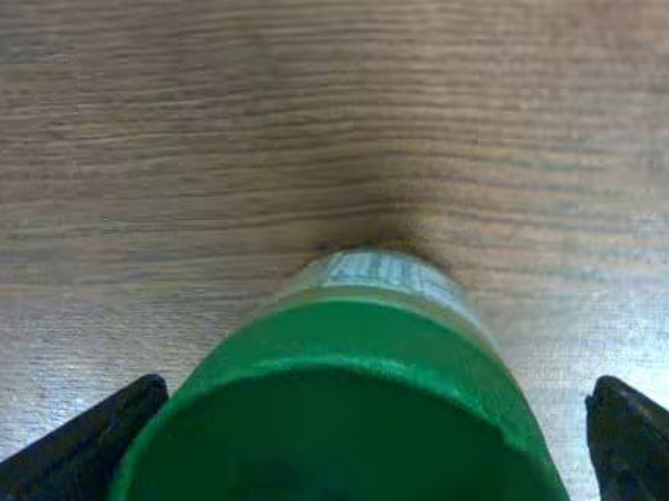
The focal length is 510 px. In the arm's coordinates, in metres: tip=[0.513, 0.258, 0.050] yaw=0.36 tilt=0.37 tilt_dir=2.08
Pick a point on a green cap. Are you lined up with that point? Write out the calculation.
Green cap: pixel (349, 409)
Spot straight below the gripper: (372, 404)
Gap right in the picture ≈ 0.000 m
Gap up in the picture ≈ 0.013 m
Picture right, in the arm's axes = (cos(yaw), sin(yaw)) = (cos(0.36), sin(0.36)) = (0.936, 0.352)
Picture up, in the arm's axes = (-sin(yaw), cos(yaw)) = (-0.352, 0.936)
Move = gap right * picture right + gap up * picture up = 0.000 * (0.936, 0.352) + 0.013 * (-0.352, 0.936) = (-0.005, 0.012) m
New position = tip + move = (0.513, 0.258) + (-0.005, 0.012) = (0.508, 0.270) m
Distance to move = sqrt((-0.005)^2 + 0.012^2) = 0.013 m
Lined up (within 0.02 m)? 0.013 < 0.02, so yes
